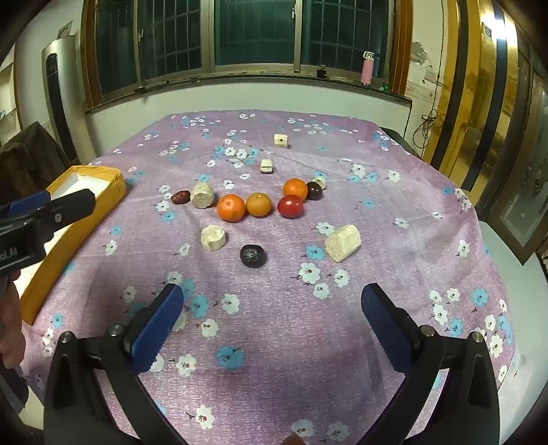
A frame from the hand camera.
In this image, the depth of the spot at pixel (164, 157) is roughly 40 cm.
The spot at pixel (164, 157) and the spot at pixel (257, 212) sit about 29 cm from each other.
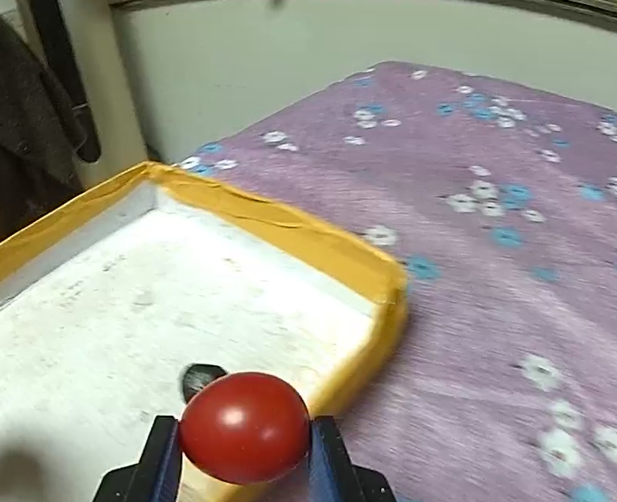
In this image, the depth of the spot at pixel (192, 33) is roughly 160 cm.
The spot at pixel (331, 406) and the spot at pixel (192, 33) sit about 171 cm from each other.
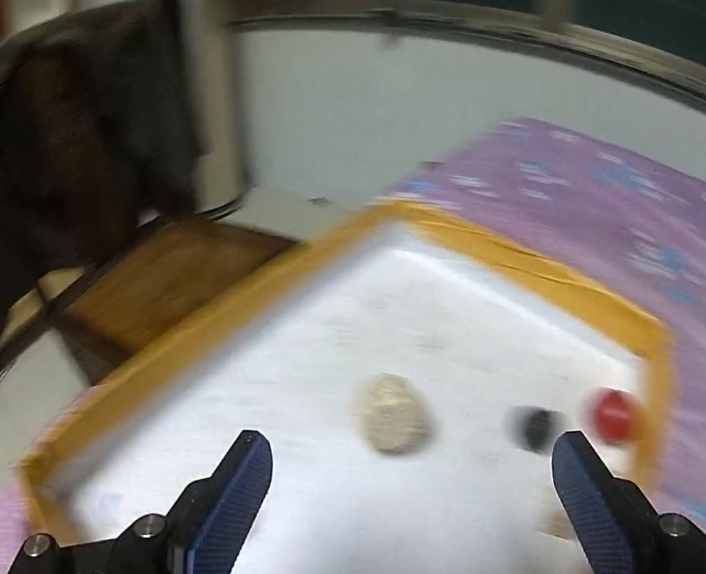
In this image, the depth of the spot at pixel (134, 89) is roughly 72 cm.
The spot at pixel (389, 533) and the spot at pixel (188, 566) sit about 13 cm from each other.
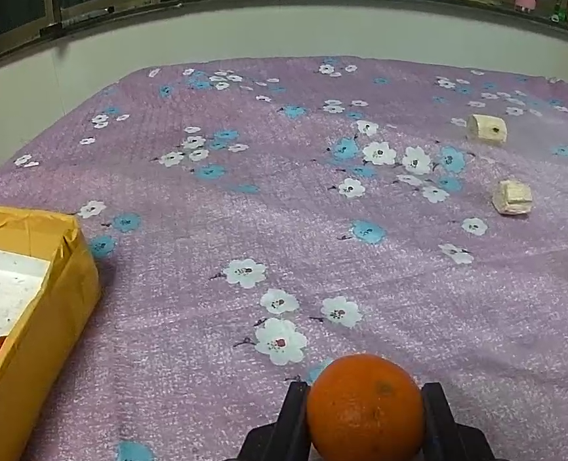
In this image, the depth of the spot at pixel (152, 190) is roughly 28 cm.
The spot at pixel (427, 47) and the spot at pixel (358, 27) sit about 21 cm from each other.
